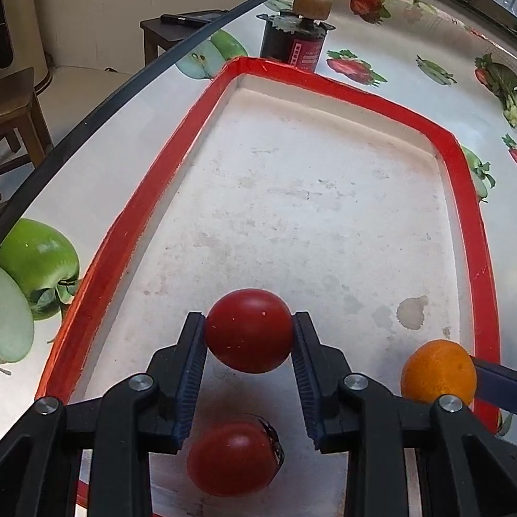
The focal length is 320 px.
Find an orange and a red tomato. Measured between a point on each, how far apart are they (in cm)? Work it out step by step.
Orange: at (440, 366), depth ≈ 10.1 cm
Red tomato: at (250, 324), depth ≈ 10.5 cm
Difference in the image plane ≈ 7.7 cm
Depth difference = 10.5 - 10.1 = 0.4 cm
Distance = sqrt(difference in the image plane^2 + depth difference^2) = sqrt(7.7^2 + 0.4^2) = 7.7 cm
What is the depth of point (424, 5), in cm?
35.2
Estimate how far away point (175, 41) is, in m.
0.872
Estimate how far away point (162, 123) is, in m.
0.202
